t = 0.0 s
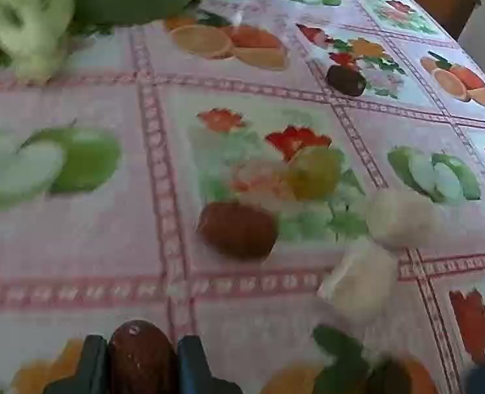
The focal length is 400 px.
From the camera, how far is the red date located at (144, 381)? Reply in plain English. The red date located at (144, 381) sits 0.097 m from the camera.
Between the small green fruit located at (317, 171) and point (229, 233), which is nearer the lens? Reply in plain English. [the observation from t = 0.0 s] When point (229, 233) and the small green fruit located at (317, 171) are compared by distance to the camera, the closer is point (229, 233).
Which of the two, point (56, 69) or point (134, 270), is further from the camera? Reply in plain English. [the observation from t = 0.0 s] Out of point (56, 69) and point (134, 270), the one further from the camera is point (56, 69).
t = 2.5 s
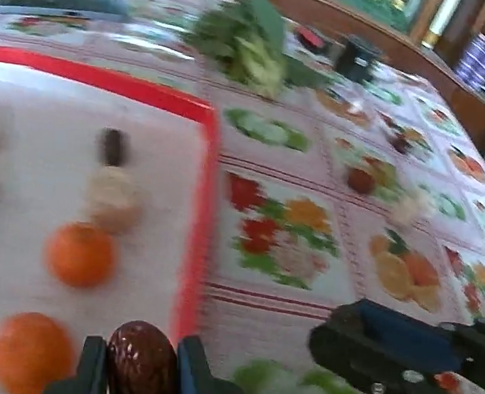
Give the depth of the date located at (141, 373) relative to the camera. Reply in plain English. The camera is separated from the date located at (141, 373) by 0.098 m.
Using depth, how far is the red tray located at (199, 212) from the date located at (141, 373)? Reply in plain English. Taking depth into account, the red tray located at (199, 212) and the date located at (141, 373) are 0.138 m apart.
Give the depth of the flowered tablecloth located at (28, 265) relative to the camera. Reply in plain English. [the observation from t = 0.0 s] The depth of the flowered tablecloth located at (28, 265) is 0.126 m.
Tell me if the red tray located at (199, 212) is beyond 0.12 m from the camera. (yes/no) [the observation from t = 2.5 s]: yes
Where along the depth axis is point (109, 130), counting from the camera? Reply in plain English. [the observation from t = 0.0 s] Point (109, 130) has a depth from the camera of 0.178 m.
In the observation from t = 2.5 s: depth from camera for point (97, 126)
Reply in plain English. The photo places point (97, 126) at a depth of 0.280 m.
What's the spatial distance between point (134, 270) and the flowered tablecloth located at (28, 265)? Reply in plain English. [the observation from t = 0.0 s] The distance of point (134, 270) from the flowered tablecloth located at (28, 265) is about 0.038 m.
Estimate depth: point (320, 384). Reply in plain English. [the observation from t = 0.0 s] Point (320, 384) appears at a camera distance of 0.133 m.
